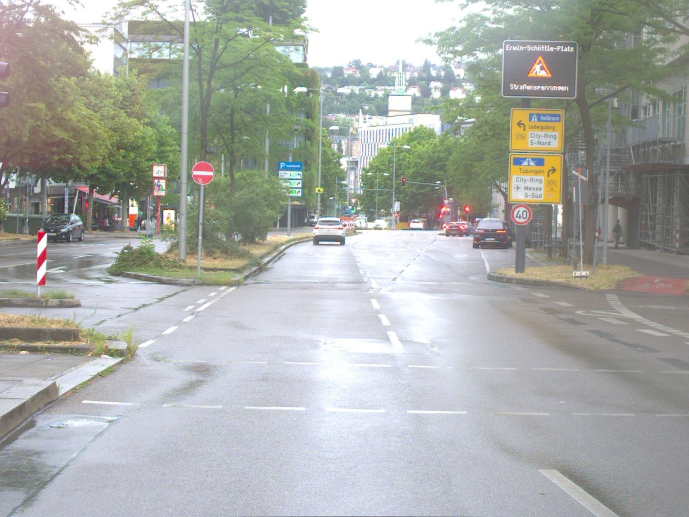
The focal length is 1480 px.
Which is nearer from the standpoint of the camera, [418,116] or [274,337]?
[274,337]

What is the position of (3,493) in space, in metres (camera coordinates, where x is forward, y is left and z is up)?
(8.64, 2.00, -1.36)

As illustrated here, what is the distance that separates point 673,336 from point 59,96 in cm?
5296

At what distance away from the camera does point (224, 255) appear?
48197 mm

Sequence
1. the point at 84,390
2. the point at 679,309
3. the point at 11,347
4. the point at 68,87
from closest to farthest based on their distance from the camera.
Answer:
the point at 84,390
the point at 11,347
the point at 679,309
the point at 68,87

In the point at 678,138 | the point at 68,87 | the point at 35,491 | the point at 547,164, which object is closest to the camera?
the point at 35,491

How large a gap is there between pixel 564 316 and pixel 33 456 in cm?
1828

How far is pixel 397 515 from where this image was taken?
26.4 ft

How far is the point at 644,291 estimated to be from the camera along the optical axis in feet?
119

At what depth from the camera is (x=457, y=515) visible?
323 inches

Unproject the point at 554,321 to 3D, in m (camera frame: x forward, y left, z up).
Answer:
(25.94, -3.70, -1.10)

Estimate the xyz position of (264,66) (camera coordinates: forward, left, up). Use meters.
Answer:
(49.95, 2.70, 6.45)

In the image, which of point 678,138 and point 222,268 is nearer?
point 222,268

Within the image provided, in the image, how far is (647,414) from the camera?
1271 centimetres

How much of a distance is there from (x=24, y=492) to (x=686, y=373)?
9.93 metres

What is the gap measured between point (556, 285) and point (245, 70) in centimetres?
1784

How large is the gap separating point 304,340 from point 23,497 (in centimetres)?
1208

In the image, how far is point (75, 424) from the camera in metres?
11.1

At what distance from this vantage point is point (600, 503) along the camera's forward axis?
8490mm

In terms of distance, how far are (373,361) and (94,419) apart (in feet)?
20.3

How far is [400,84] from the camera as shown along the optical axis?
41.7m

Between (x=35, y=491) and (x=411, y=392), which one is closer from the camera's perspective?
(x=35, y=491)

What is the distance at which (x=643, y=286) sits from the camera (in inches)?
1486
